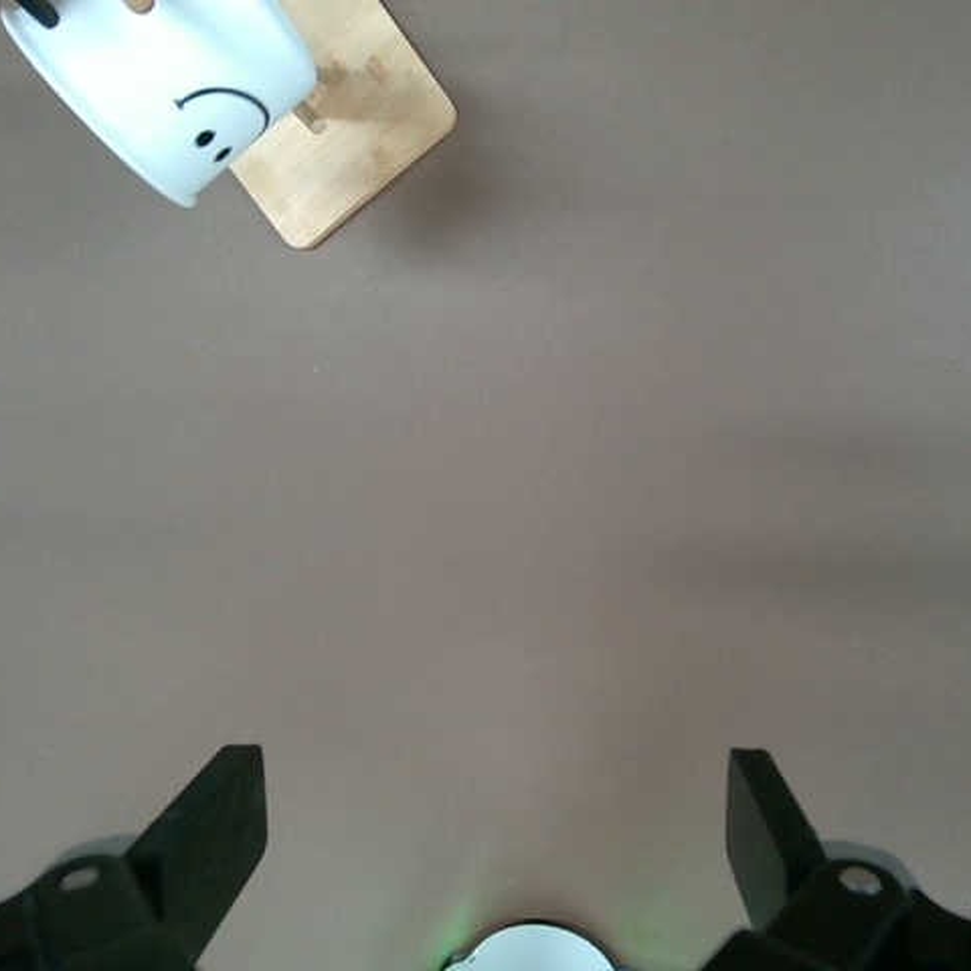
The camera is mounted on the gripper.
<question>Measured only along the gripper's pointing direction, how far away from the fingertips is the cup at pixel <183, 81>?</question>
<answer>16.4 centimeters.</answer>
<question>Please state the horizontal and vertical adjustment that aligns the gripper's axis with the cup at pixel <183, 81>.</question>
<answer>Left 13.4 centimeters and up 21.3 centimeters.</answer>
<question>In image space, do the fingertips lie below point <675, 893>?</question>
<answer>No.</answer>
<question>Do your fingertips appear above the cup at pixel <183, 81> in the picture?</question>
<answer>No.</answer>
